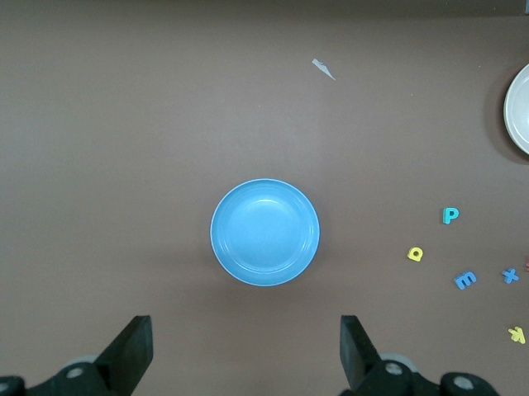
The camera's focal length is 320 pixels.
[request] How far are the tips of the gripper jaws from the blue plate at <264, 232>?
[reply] The blue plate at <264, 232> is 0.433 metres away.
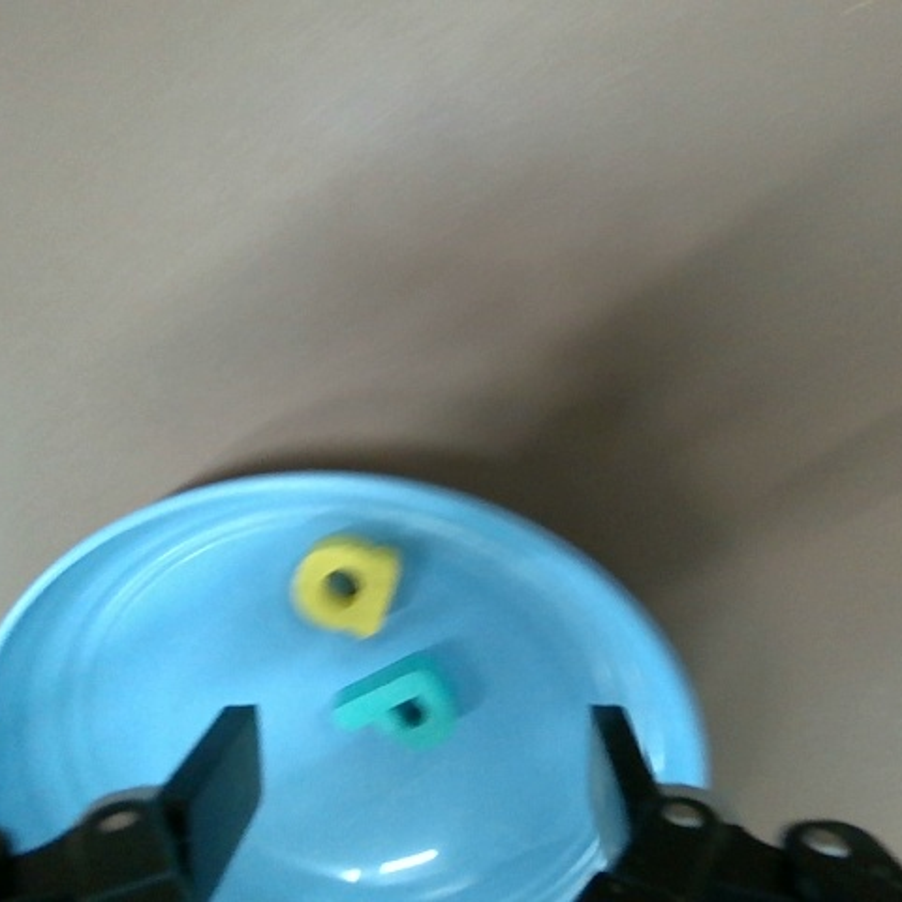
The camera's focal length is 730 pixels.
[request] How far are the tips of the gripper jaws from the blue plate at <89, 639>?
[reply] The blue plate at <89, 639> is 0.094 metres away.
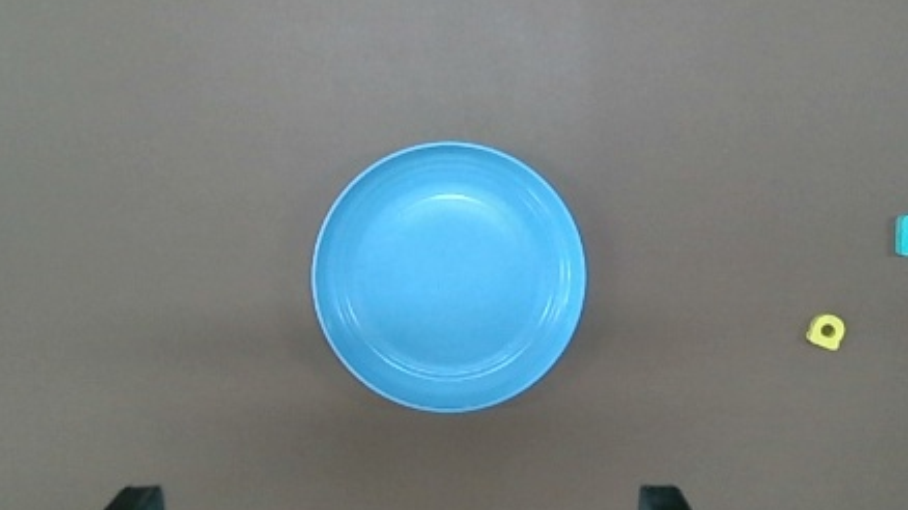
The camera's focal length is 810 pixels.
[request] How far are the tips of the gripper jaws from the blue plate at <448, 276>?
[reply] The blue plate at <448, 276> is 0.433 metres away.
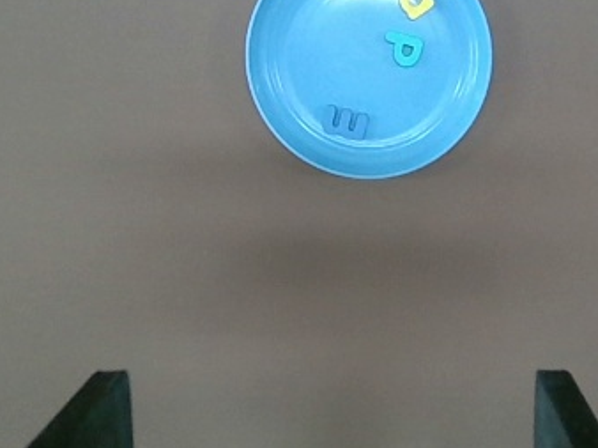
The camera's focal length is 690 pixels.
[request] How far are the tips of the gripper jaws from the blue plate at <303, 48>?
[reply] The blue plate at <303, 48> is 0.422 metres away.
